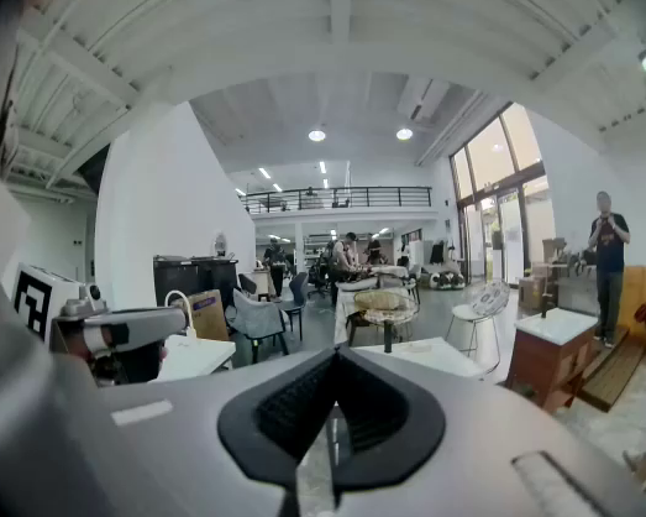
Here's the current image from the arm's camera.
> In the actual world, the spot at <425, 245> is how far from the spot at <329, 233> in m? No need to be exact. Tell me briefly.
3.7 m or so.
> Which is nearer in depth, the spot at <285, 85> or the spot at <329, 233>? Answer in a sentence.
The spot at <285, 85> is in front.
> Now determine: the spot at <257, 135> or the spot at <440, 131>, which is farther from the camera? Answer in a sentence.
The spot at <257, 135> is the farther one.
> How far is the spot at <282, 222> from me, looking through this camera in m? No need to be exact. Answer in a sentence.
The camera is 6.7 m from the spot at <282, 222>.
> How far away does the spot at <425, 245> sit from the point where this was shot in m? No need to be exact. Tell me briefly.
6.2 m or so.
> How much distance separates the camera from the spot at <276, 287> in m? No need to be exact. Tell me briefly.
4.8 m.
